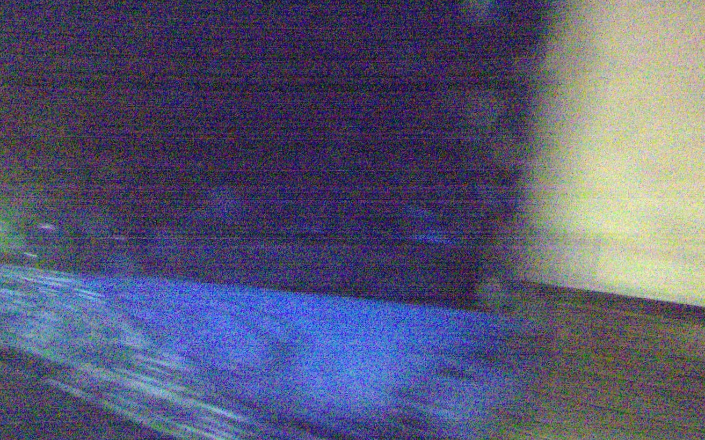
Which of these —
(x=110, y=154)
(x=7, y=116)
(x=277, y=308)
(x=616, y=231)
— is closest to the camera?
(x=616, y=231)

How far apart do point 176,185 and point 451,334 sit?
979cm

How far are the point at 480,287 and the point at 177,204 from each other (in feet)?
27.2

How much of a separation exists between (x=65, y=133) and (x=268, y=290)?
6856 mm

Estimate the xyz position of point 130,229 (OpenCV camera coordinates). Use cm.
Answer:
(-554, 24, 1290)

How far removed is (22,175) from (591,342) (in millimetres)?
15837

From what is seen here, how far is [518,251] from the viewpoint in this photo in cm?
1364

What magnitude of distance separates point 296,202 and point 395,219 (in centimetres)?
283

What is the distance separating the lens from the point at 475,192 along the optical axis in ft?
50.8

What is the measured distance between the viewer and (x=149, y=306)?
857 cm

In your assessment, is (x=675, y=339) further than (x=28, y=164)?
No

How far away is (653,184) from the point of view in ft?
11.1

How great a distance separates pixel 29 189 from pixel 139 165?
330cm

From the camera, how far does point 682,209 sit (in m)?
3.28

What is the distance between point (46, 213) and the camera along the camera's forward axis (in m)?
12.3

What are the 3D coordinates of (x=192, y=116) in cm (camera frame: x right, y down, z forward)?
(-511, -317, 1669)

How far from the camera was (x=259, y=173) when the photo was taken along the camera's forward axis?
15487mm

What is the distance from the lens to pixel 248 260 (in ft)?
44.4

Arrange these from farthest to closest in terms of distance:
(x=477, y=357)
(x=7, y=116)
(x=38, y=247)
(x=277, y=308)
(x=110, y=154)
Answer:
(x=7, y=116) → (x=110, y=154) → (x=38, y=247) → (x=277, y=308) → (x=477, y=357)

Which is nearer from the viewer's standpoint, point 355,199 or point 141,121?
point 355,199

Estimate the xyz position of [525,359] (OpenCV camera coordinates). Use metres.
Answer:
(2.40, 1.88, 7.50)

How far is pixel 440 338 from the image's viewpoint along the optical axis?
853 cm

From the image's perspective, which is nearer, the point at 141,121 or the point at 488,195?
the point at 488,195
